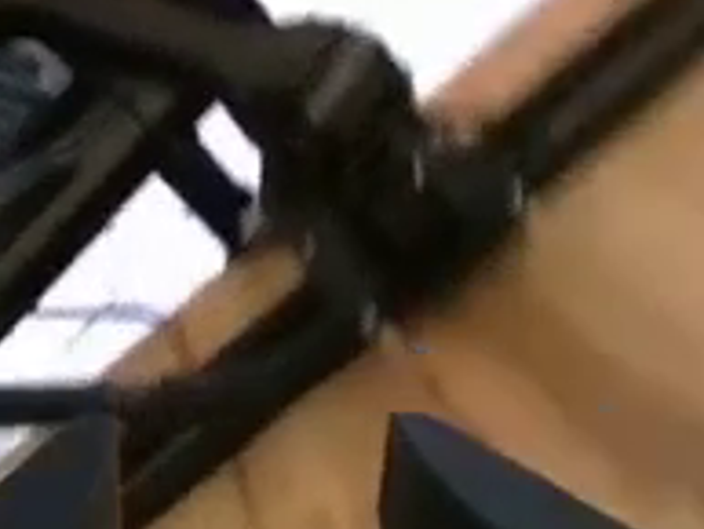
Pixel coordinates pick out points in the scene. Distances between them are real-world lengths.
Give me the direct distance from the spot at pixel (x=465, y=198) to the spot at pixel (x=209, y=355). 20.8 centimeters.
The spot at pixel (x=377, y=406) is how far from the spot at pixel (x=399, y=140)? 14.8 centimeters.
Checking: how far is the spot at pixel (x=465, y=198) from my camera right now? 68.7 centimeters.
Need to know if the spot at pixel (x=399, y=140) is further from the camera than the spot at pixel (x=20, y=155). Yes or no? No.
